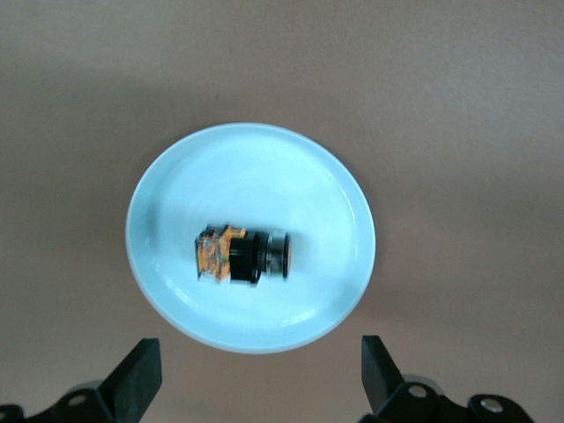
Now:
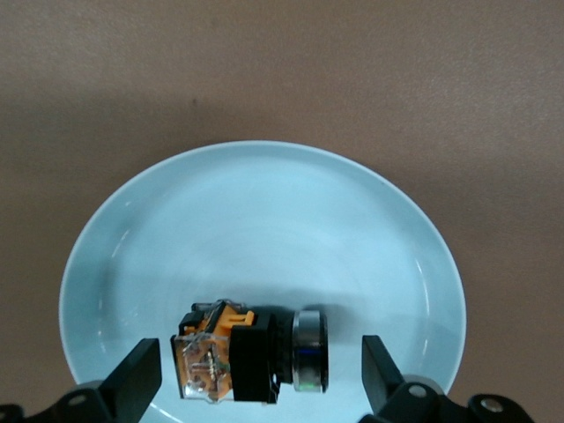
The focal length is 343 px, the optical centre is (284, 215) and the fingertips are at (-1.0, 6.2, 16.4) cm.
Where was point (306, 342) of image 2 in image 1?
[275, 249]
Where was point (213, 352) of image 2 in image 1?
[219, 250]
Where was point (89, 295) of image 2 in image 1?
[143, 217]
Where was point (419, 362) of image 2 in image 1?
[348, 271]
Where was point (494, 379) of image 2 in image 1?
[399, 287]
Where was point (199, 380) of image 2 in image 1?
[210, 265]
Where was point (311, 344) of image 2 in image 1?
[278, 248]
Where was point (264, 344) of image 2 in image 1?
[250, 248]
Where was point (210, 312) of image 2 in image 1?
[218, 229]
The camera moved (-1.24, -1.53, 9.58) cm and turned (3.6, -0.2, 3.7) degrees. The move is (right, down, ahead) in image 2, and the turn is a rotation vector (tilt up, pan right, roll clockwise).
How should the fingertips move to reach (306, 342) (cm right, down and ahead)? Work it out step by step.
Match in image 1: (275, 249)
Lens distortion: small
With the camera's turn undone = (275, 249) rotated by (-3.6, 0.2, -3.7) degrees = (279, 271)
Parallax in y = 271 - 342 = -71 px
Pixels from centre = 271 - 215 = 56 px
Depth = (focal length × move down - pixels from centre × move ahead) / parallax = (343 × (-1.53) - 56 × 9.58) / (-71) = (-524.79 - 536.48) / (-71) = -1061.27 / (-71) = 14.9 cm
Right of the camera = (x - centre x) × depth / focal length = (306 - 284) × 14.9 / 343 = 1.0 cm
Down from the camera = (y - centre y) × depth / focal length = (342 - 215) × 14.9 / 343 = 5.5 cm
From the fingertips = (right, down, depth) - fingertips = (1.0, 5.5, 14.9) - (-1.0, 6.2, 16.4) = (2.0, -0.7, -1.5) cm
Would closing now pinch that exact spot? yes
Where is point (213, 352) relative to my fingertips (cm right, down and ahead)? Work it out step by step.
Match in image 1: (219, 250)
Lens distortion: small
With the camera's turn undone = (219, 250) rotated by (-3.6, 0.2, -3.7) degrees = (223, 276)
Parallax in y = 276 - 352 = -76 px
Pixels from centre = 276 - 215 = 61 px
Depth = (focal length × move down - pixels from centre × move ahead) / parallax = (343 × (-1.53) - 61 × 9.58) / (-76) = (-524.79 - 584.38) / (-76) = -1109.17 / (-76) = 14.6 cm
Right of the camera = (x - centre x) × depth / focal length = (213 - 284) × 14.6 / 343 = -3.0 cm
Down from the camera = (y - centre y) × depth / focal length = (352 - 215) × 14.6 / 343 = 5.8 cm
From the fingertips = (right, down, depth) - fingertips = (-3.0, 5.8, 14.6) - (-1.0, 6.2, 16.4) = (-2.0, -0.4, -1.8) cm
Would closing now pinch that exact spot? maybe
